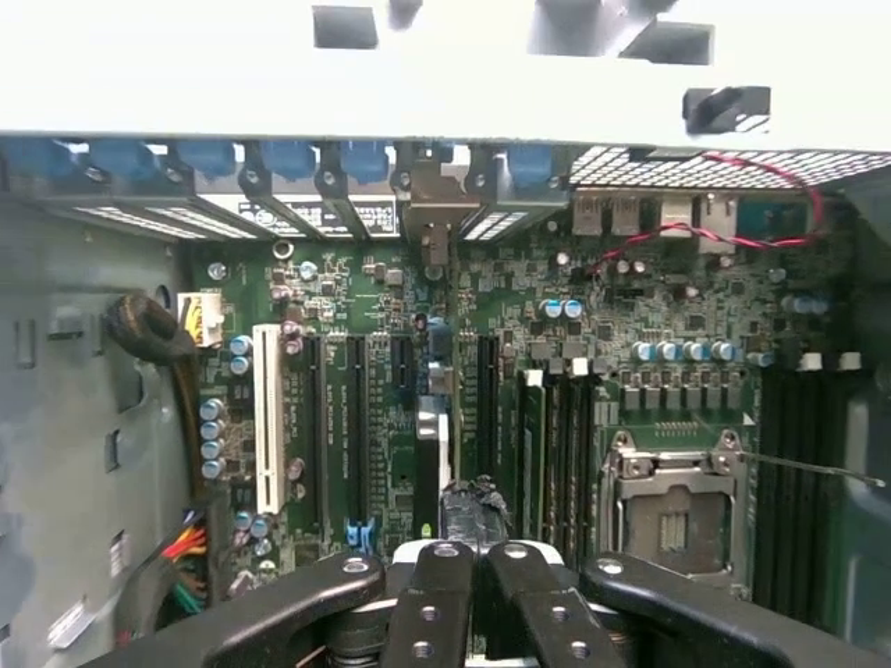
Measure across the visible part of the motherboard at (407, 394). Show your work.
Actual size ≈ 28.1 cm
Opposite edges: (200, 390), (761, 403)
Apparent size = √((761 − 200)² + (403 − 390)²) = 561 px
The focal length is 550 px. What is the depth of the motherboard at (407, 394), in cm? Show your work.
Distance from the camera = focal length × actual size ÷ apparent size = 550 × 28.1 ÷ 561 = 27.5 cm
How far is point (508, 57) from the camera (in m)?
0.11
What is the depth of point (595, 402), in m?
0.27
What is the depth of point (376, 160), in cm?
14.1
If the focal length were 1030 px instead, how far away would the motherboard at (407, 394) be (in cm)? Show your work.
Distance from the camera = focal length × actual size ÷ apparent size = 1030 × 28.1 ÷ 561 = 51.6 cm
